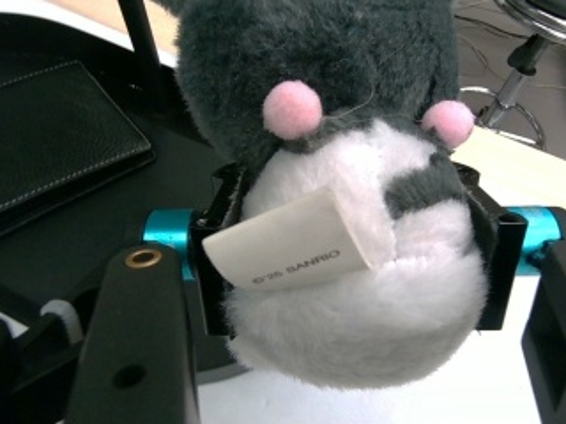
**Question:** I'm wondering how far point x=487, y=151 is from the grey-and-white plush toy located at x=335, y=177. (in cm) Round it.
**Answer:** 26 cm

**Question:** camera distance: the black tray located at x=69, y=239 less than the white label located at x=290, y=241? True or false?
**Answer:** False.

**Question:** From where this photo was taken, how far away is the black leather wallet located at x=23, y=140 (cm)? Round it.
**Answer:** Maybe 22 cm.

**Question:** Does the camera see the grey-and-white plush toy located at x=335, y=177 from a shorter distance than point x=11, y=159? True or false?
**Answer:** True.

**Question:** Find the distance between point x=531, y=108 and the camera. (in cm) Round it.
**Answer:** That's 127 cm.

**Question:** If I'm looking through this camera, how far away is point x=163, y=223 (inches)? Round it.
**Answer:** The camera is 3 in from point x=163, y=223.

